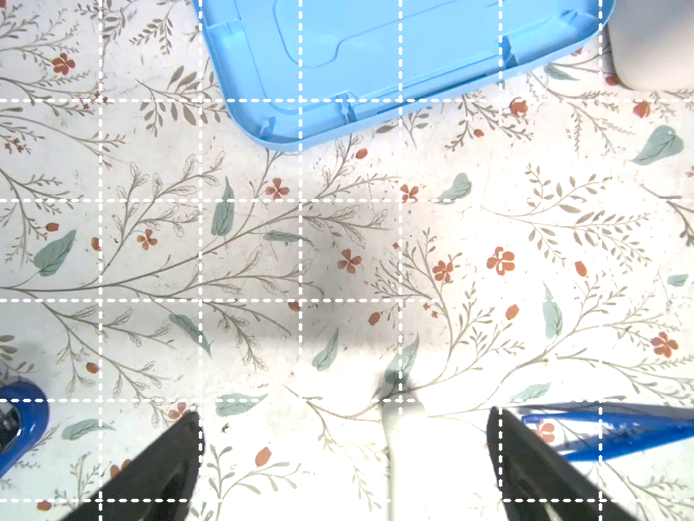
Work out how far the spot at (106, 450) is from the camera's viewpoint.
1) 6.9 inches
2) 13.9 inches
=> 1
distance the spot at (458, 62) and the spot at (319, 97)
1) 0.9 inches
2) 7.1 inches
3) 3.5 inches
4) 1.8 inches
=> 3
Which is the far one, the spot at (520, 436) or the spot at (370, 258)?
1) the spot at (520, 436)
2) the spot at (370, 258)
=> 2
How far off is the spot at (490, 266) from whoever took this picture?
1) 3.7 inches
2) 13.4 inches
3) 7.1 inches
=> 3
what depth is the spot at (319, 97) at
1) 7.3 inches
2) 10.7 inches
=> 1
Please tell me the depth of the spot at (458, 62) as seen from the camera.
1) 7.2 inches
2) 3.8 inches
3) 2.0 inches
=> 1
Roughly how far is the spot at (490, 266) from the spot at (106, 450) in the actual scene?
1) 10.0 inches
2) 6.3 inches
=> 1
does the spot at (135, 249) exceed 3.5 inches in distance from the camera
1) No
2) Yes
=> 2
